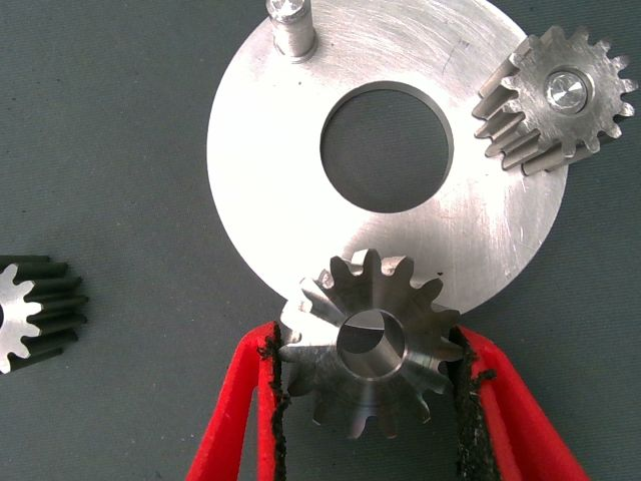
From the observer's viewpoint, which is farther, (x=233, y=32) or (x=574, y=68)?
(x=233, y=32)

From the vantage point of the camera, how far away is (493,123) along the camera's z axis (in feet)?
0.427

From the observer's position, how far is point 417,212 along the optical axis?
0.468ft

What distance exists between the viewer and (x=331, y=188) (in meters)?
0.144

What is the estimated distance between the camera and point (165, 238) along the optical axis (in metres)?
0.150

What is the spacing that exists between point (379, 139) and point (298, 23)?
0.162 ft

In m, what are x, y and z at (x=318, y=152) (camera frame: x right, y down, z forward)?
(-0.003, -0.034, 0.145)

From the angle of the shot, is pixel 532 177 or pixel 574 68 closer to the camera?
pixel 574 68

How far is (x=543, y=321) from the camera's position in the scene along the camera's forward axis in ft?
0.476

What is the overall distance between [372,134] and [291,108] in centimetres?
3.2

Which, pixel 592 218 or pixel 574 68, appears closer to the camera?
pixel 574 68

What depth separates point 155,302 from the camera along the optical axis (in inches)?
5.87

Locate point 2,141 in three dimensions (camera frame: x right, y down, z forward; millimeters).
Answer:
(-129, -41, 154)

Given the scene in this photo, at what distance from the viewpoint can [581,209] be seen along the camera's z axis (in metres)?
0.147

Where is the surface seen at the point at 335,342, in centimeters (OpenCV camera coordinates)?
(0.2, 2.1, 8.3)

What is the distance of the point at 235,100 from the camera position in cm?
14.4

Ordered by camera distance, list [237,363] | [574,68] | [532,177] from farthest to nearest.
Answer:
[532,177] > [574,68] > [237,363]

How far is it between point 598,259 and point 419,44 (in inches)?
4.15

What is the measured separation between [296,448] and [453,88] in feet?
0.481

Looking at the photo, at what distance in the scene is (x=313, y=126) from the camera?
0.474ft

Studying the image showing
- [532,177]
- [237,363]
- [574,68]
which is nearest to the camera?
[237,363]

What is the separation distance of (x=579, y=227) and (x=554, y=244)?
1.1 centimetres

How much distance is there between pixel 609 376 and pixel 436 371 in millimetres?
103
